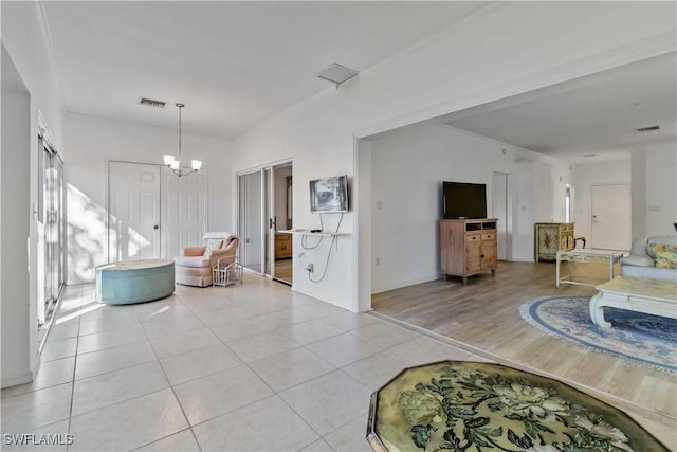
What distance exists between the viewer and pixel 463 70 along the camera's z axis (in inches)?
109

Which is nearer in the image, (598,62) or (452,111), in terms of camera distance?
(598,62)

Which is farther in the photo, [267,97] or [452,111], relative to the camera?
[267,97]

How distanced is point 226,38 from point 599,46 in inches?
120

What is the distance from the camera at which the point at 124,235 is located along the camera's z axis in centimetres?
590

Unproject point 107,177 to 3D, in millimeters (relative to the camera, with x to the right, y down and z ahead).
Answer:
(-4214, -887, 5723)

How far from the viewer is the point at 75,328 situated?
3.32 metres

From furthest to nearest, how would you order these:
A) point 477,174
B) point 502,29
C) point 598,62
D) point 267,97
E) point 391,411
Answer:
point 477,174, point 267,97, point 502,29, point 598,62, point 391,411

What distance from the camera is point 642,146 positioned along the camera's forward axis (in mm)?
7199

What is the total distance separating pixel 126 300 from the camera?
164 inches

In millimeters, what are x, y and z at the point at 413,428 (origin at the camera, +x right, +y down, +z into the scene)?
(366, 991, 1540)

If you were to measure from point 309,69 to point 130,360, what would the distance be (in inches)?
136

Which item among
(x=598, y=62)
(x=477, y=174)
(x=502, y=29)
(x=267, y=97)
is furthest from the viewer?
(x=477, y=174)

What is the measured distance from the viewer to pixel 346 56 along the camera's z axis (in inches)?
135

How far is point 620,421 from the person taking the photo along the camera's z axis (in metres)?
1.69

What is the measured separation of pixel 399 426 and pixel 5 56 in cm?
303

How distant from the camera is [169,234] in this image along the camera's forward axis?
6.40 meters

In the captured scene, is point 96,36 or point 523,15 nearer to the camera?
point 523,15

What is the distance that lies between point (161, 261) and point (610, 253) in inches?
264

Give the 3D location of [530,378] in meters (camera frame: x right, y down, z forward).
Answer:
(1.34, 1.06, 2.19)

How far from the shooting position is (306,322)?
3551 mm

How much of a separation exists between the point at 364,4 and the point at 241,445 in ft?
10.4

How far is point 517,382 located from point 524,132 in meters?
5.71
